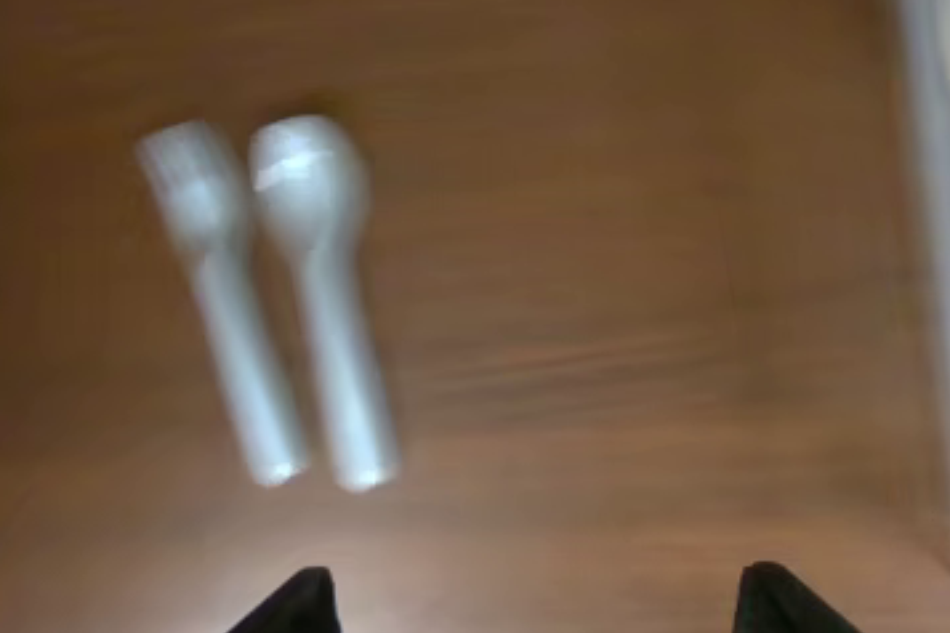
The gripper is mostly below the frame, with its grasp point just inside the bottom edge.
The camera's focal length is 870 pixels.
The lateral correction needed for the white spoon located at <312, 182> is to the left.
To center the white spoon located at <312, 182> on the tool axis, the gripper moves 97 mm left and 39 mm down.
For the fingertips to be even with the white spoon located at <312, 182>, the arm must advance 272 mm.
